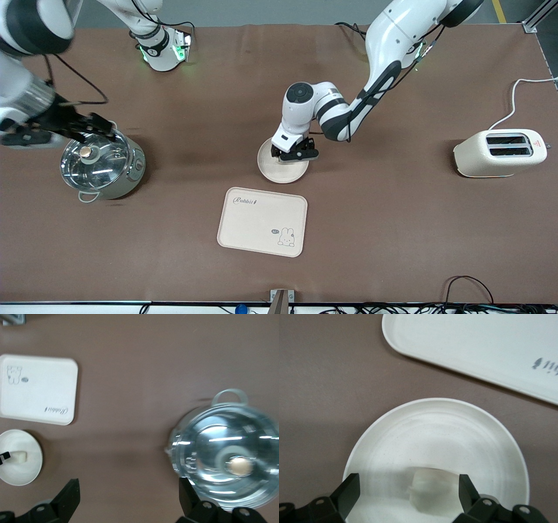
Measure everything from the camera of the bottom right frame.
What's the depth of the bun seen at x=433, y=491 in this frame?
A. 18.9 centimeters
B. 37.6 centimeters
A
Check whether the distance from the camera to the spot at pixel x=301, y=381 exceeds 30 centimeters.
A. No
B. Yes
A
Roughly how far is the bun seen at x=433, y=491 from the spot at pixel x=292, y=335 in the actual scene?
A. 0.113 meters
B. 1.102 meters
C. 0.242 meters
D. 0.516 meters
C
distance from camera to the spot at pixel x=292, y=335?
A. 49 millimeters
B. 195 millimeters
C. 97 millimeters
B
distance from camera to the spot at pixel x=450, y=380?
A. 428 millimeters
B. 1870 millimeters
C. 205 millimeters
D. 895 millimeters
C
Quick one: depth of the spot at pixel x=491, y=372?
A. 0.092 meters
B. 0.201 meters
B
